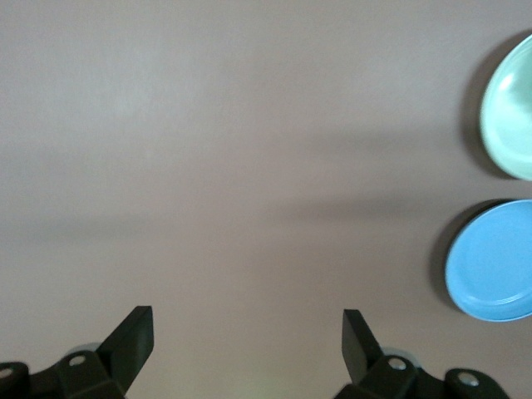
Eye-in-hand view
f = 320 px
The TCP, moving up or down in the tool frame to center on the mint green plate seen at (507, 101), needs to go 16.8 centimetres up.
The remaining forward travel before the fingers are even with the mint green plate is 25.2 centimetres.
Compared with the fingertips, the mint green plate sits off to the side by 30.9 centimetres to the right.
